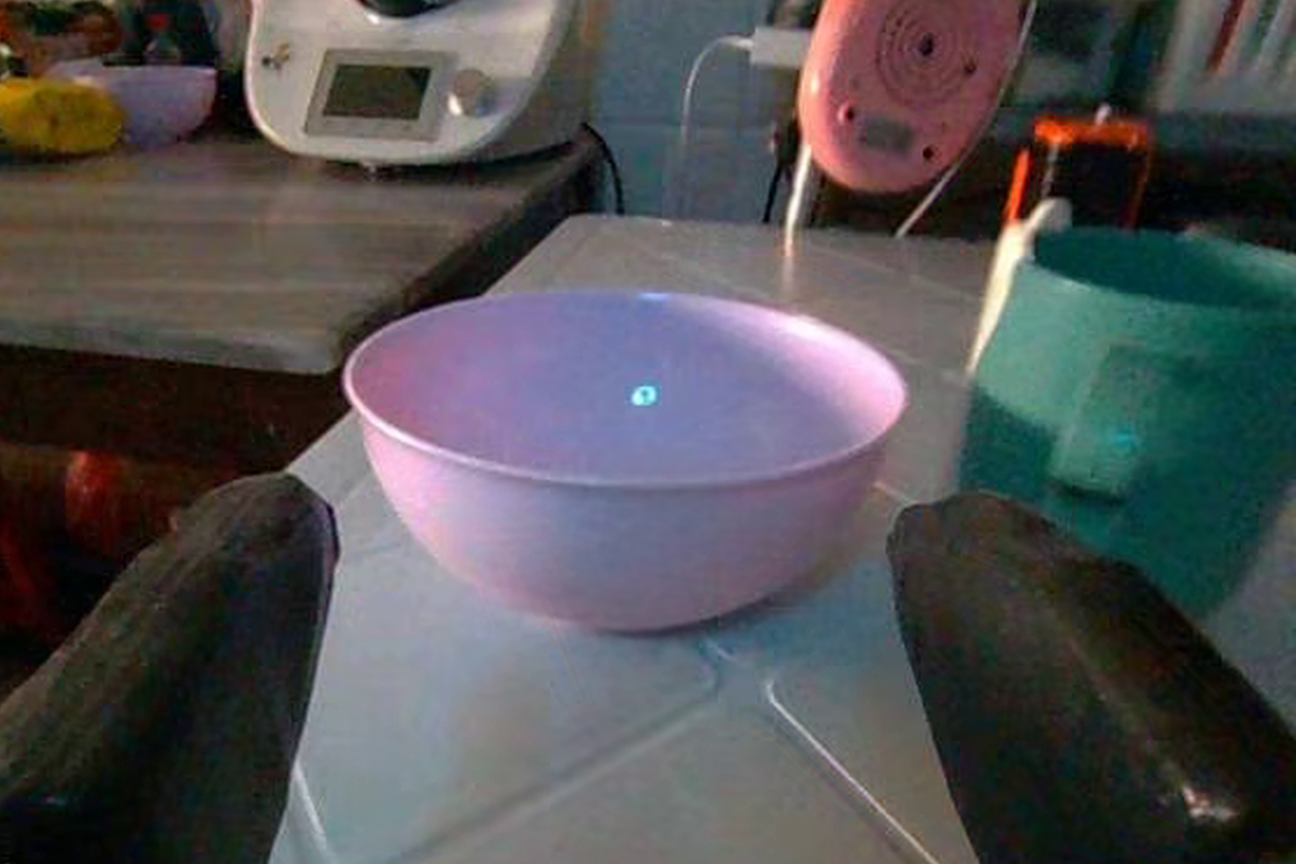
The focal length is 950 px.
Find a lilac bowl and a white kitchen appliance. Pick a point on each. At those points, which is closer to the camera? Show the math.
Lilac bowl: at (623, 448), depth ≈ 30.3 cm
White kitchen appliance: at (416, 54), depth ≈ 81.2 cm
Compare the depths: 30.3 < 81.2
Closer to the camera: lilac bowl
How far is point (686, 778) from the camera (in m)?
0.193
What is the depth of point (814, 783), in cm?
19.2
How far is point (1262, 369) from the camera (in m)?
0.196
